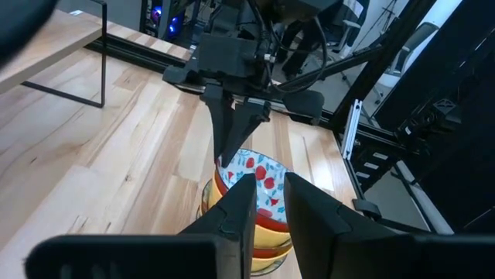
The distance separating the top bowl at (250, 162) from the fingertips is 21.3 centimeters.
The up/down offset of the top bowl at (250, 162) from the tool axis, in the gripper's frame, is 7.9 centimeters down.
